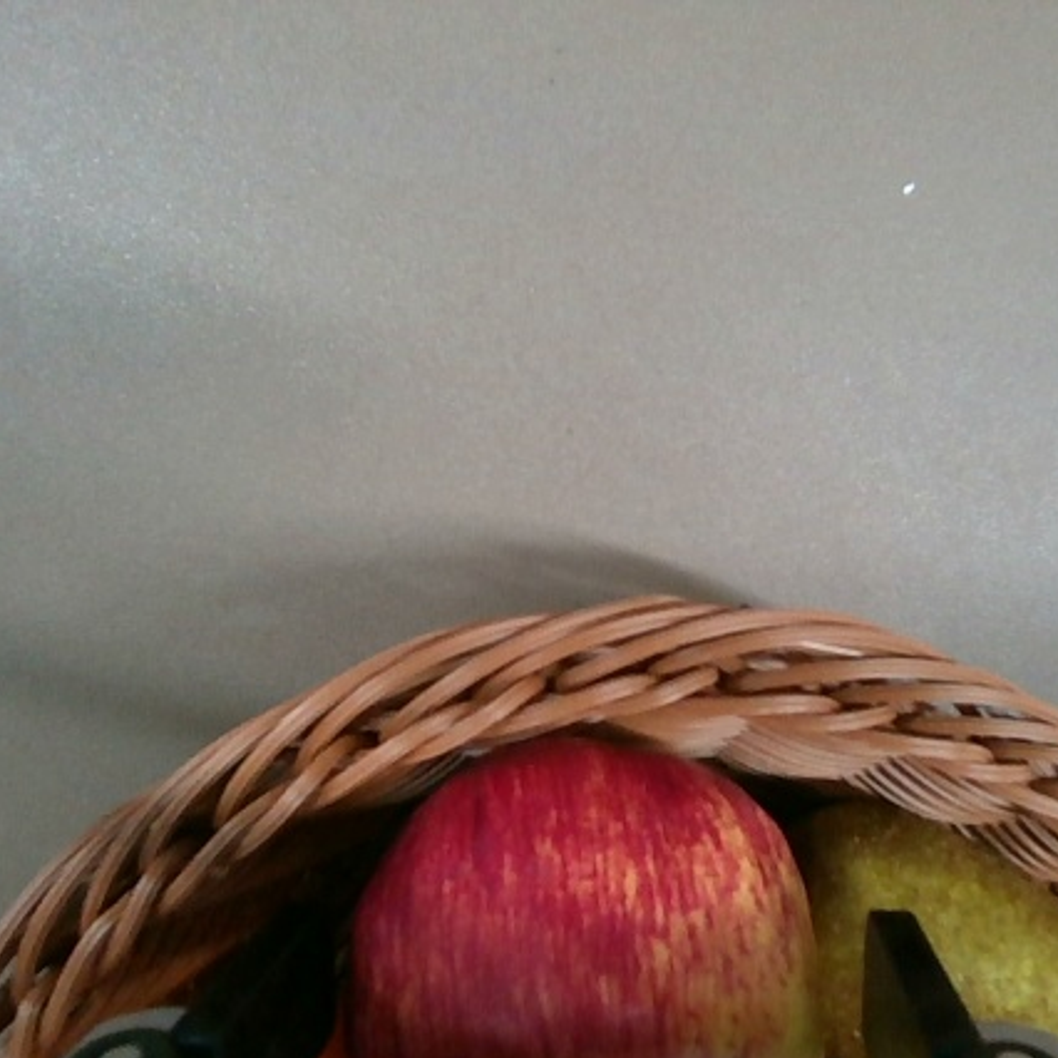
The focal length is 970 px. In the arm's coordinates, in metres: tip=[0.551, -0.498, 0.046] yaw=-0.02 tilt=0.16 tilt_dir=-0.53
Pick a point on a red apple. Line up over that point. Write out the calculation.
Red apple: at (579, 957)
Where the gripper would land: (600, 971)
Gap right in the image: about -0.004 m
Gap up in the image: about 0.025 m
Image right, in the arm's axes = (cos(yaw), sin(yaw)) = (cos(-0.02), sin(-0.02)) = (1.000, -0.020)
Image up, in the arm's axes = (-sin(yaw), cos(yaw)) = (0.020, 1.000)
Move = gap right * image right + gap up * image up = -0.004 * (1.000, -0.020) + 0.025 * (0.020, 1.000) = (-0.004, 0.025) m
New position = tip + move = (0.551, -0.498) + (-0.004, 0.025) = (0.547, -0.473) m
Length of the move = sqrt((-0.004)^2 + 0.025^2) = 0.025 m
Lined up before moving (within 0.02 m)? 0.025 >= 0.02, so no
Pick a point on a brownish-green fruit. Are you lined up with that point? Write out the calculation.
Brownish-green fruit: at (977, 905)
Where the gripper would land: (600, 971)
Gap right in the image: about 0.067 m
Gap up in the image: about 0.007 m
Image right, in the arm's axes = (cos(yaw), sin(yaw)) = (cos(-0.02), sin(-0.02)) = (1.000, -0.020)
Image up, in the arm's axes = (-sin(yaw), cos(yaw)) = (0.020, 1.000)
Move = gap right * image right + gap up * image up = 0.067 * (1.000, -0.020) + 0.007 * (0.020, 1.000) = (0.067, 0.006) m
New position = tip + move = (0.551, -0.498) + (0.067, 0.006) = (0.618, -0.492) m
Length of the move = sqrt(0.067^2 + 0.006^2) = 0.067 m
Lined up (within 0.02 m)? 0.067 >= 0.02, so no
